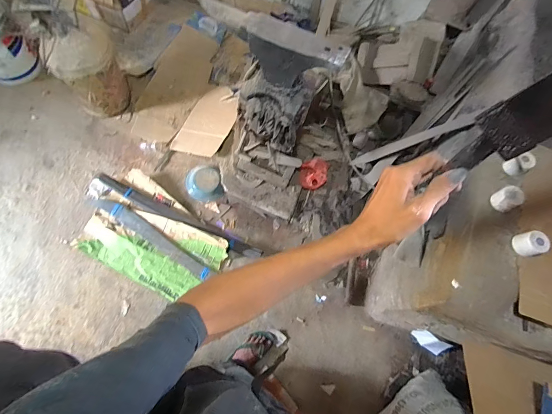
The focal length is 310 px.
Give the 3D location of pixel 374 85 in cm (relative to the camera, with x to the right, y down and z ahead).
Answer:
(52.4, -64.8, 169.8)

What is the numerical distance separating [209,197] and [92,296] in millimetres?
731

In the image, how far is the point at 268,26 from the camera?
1.02m

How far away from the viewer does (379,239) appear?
355mm

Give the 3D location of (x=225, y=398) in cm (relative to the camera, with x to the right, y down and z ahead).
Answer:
(-7.7, 29.2, 47.6)

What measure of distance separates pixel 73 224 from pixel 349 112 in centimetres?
151.6

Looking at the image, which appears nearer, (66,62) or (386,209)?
(386,209)

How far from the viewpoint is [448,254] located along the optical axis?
3.427 feet

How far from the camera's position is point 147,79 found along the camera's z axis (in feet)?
6.12

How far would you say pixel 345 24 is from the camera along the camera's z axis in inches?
75.04

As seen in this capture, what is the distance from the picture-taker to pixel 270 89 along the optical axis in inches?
46.70

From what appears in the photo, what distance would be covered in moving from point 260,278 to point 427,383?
132.0 centimetres

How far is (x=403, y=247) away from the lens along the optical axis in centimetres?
122.1

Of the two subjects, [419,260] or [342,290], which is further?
[342,290]

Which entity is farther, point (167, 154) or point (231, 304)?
point (167, 154)

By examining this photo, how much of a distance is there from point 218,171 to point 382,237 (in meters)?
1.39

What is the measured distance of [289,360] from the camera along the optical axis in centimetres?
143.9

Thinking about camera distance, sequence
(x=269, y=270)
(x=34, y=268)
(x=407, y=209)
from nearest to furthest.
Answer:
(x=407, y=209) < (x=269, y=270) < (x=34, y=268)

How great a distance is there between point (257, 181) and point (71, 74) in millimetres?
1063

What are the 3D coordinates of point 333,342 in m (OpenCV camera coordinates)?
(0.268, 0.640, 1.490)

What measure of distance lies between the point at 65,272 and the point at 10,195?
529 millimetres

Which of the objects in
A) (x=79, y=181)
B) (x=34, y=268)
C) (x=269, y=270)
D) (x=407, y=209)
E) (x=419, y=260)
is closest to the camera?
(x=407, y=209)

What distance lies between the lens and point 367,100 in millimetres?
1633
